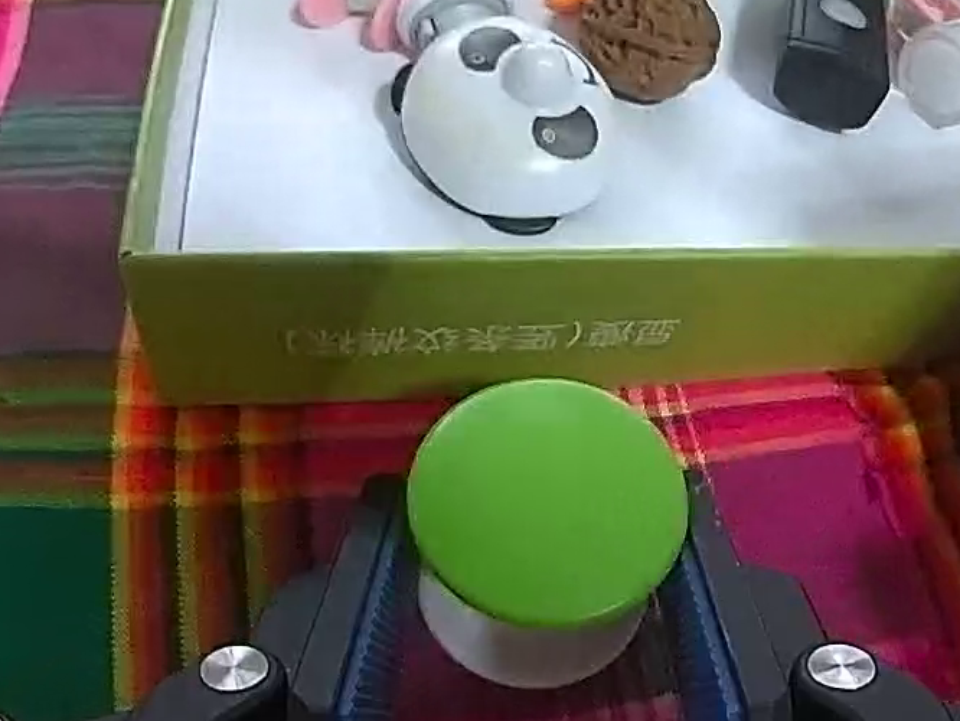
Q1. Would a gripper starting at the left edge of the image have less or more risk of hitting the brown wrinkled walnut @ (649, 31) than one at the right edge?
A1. less

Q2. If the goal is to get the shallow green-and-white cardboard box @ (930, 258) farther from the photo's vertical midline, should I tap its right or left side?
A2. left

